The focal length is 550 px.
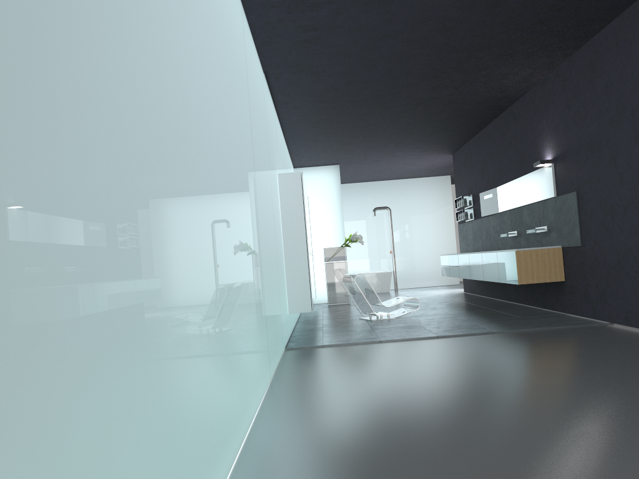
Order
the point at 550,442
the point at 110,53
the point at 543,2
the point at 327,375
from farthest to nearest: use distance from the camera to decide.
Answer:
1. the point at 543,2
2. the point at 327,375
3. the point at 550,442
4. the point at 110,53

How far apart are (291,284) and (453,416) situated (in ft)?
16.7

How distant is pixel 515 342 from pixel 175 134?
539 centimetres

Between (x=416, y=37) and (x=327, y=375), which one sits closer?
(x=327, y=375)

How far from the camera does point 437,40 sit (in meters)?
6.97

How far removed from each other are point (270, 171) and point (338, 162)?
7.72 m

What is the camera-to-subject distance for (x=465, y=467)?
290cm

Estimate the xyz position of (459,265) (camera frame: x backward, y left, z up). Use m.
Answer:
(-12.34, -3.12, -0.31)

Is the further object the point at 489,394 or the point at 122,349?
the point at 489,394

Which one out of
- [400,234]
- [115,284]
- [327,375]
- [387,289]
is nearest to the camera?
[115,284]

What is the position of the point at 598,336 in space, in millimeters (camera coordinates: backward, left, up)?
(-6568, -3315, -1009)

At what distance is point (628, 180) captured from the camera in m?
6.72

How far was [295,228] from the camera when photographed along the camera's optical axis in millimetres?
8695

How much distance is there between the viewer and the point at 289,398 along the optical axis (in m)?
4.71

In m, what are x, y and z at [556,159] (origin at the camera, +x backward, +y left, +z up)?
(-8.68, -3.71, 1.44)

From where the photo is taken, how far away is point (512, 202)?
35.0ft

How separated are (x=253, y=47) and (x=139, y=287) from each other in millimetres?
5182

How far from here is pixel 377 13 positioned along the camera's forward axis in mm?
6053

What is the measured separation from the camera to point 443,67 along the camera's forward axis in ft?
26.1

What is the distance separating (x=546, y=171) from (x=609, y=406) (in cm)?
596

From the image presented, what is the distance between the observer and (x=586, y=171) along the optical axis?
7.75 meters

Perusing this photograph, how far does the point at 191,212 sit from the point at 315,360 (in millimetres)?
4157

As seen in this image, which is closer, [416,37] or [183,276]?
[183,276]
